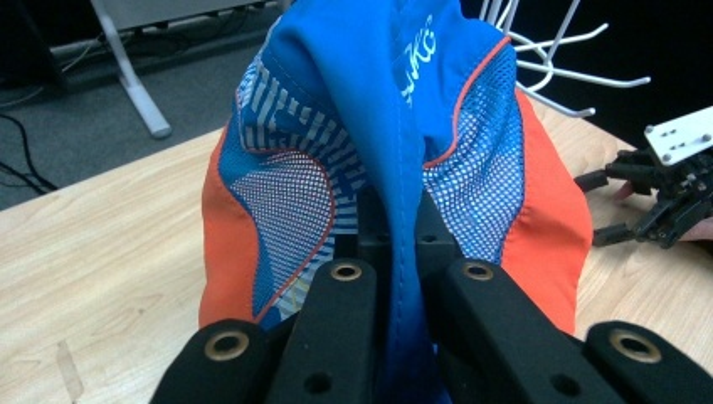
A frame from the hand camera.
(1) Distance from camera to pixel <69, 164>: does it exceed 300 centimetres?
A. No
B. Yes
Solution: A
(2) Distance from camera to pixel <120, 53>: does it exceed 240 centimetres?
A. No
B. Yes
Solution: A
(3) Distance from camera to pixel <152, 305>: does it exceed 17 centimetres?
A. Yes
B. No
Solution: A
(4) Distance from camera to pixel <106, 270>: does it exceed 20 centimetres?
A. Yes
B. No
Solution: A
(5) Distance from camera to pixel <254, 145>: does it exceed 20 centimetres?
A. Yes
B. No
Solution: B
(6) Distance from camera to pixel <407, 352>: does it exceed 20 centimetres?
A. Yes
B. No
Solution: B
